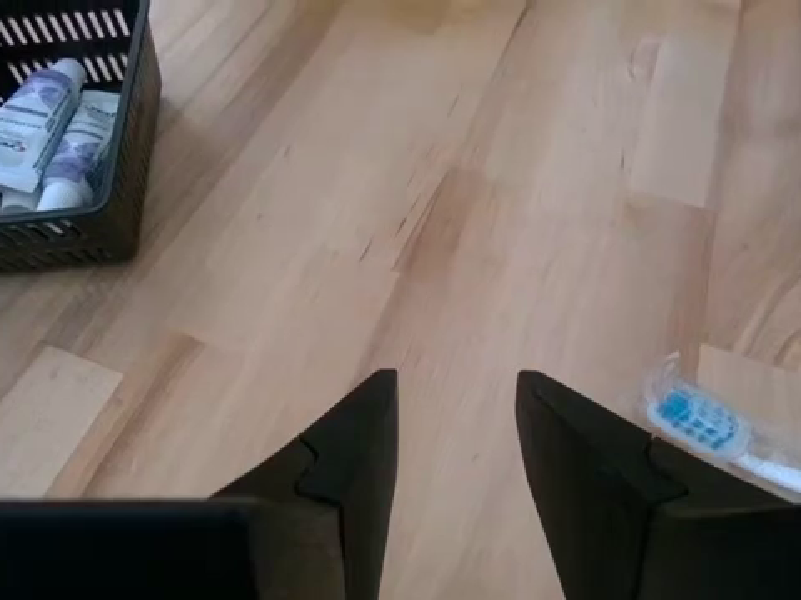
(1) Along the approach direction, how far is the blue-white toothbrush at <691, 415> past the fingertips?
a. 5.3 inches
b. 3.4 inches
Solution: b.
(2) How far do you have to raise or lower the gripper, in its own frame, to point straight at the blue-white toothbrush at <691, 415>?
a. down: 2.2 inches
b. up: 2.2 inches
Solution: a.
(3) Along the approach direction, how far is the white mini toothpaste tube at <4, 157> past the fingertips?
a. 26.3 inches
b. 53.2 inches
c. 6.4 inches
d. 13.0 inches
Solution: c.
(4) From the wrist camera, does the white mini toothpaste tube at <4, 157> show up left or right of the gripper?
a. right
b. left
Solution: b.
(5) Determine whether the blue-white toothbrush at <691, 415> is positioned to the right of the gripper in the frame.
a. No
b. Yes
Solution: b.
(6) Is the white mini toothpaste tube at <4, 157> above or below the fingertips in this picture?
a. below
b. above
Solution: b.
